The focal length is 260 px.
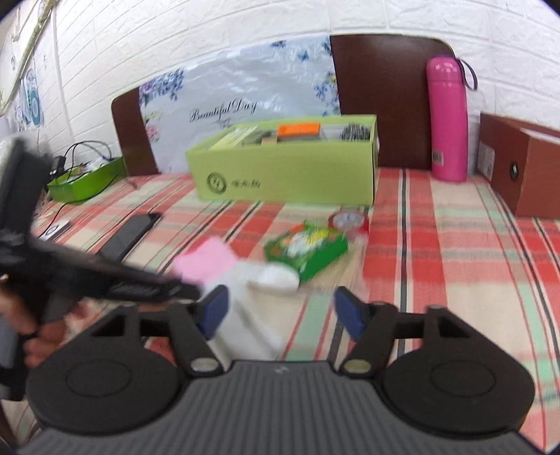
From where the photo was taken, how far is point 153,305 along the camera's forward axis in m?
0.14

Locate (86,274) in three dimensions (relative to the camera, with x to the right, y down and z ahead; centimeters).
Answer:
(-10.8, 2.6, 11.3)

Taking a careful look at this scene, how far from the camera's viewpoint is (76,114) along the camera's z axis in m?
0.69

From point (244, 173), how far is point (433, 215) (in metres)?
0.26

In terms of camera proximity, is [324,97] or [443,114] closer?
[443,114]

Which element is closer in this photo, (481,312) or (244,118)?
(481,312)

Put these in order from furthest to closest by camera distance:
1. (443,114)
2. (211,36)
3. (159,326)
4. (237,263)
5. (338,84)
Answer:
(211,36)
(338,84)
(443,114)
(237,263)
(159,326)

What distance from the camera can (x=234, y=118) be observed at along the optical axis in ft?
1.62

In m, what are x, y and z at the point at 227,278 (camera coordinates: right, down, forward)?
(-0.053, 0.049, 0.251)

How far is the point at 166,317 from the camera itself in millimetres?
79

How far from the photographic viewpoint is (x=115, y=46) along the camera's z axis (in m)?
0.49

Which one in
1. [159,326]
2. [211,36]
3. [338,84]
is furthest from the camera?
[211,36]

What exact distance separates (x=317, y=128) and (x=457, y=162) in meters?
0.23

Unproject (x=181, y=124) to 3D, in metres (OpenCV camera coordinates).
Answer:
(-0.232, -0.244, 0.542)

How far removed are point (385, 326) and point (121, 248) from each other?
36.6 centimetres

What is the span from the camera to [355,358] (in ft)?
0.20

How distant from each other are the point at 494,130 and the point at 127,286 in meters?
0.48

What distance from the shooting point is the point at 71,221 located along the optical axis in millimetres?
481

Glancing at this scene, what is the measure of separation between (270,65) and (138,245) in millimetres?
380

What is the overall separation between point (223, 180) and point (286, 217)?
0.12 meters

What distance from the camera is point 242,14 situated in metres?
0.38

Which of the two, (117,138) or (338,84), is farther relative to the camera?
(117,138)

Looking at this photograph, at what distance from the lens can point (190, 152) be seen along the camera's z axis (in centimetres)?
37.6
